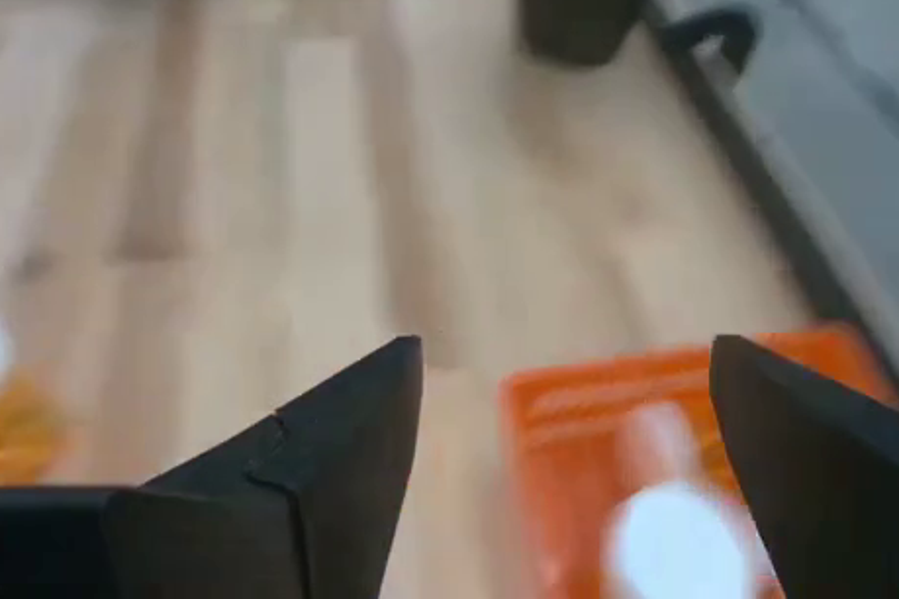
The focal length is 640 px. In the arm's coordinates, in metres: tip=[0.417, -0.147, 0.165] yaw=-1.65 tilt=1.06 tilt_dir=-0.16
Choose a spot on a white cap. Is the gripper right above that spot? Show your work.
White cap: pixel (672, 541)
Spot straight below the gripper: (469, 590)
Offset right in the image ≈ 0.058 m
Offset up in the image ≈ 0.004 m
Image right, in the arm's axes = (cos(yaw), sin(yaw)) = (cos(-1.65), sin(-1.65)) = (-0.079, -0.997)
Image up, in the arm's axes = (-sin(yaw), cos(yaw)) = (0.997, -0.079)
Move = offset right × image right + offset up × image up = 0.058 × (-0.079, -0.997) + 0.004 × (0.997, -0.079) = (-0.001, -0.058) m
Goal = tip + move = (0.417, -0.147) + (-0.001, -0.058) = (0.416, -0.205) m
Distance to move = √((-0.001)² + (-0.058)²) = 0.058 m
Lined up (within 0.02 m)? 0.058 ≥ 0.02, so no
